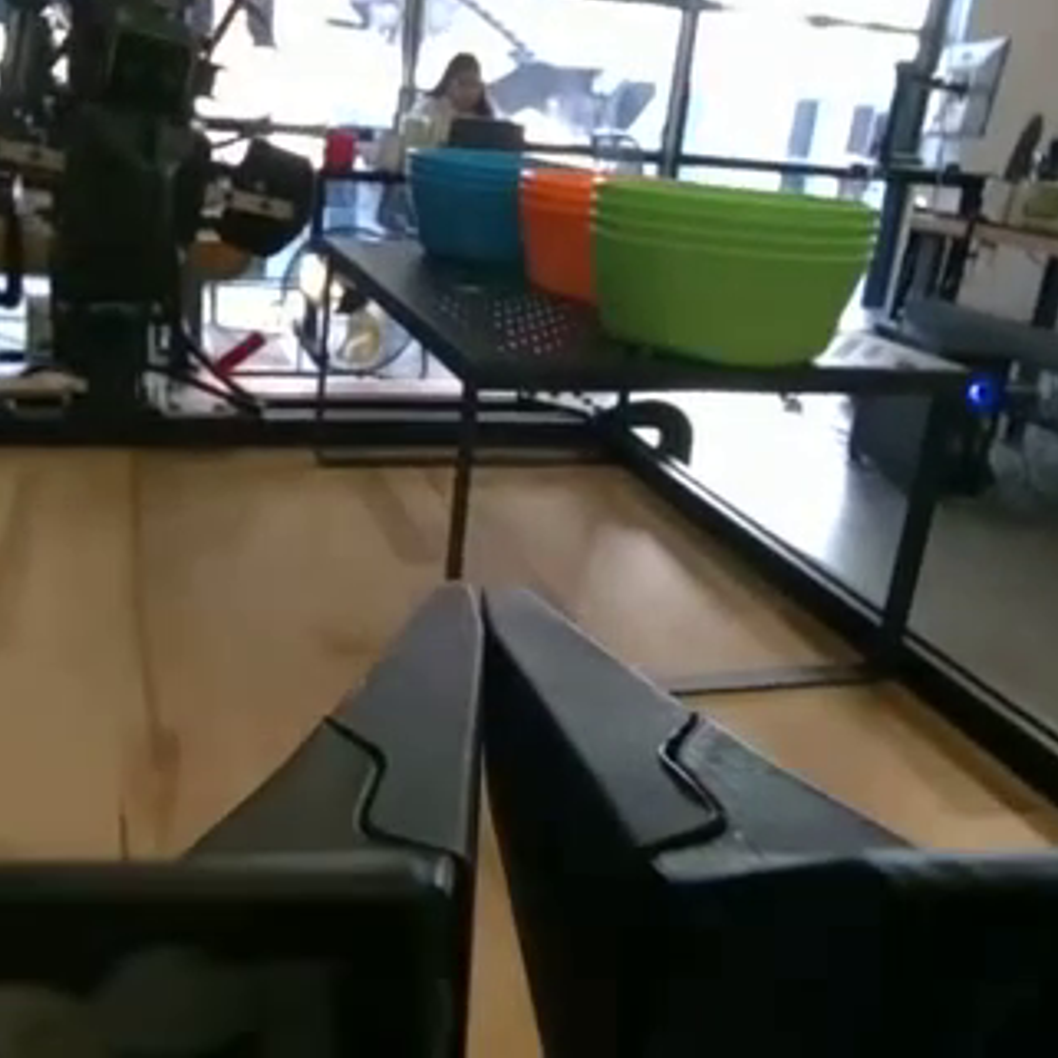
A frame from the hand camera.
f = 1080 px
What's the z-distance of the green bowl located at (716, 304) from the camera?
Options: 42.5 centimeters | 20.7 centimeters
42.5 centimeters
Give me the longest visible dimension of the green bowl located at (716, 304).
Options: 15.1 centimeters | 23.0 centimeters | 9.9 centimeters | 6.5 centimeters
9.9 centimeters
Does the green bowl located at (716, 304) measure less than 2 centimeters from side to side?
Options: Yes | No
No
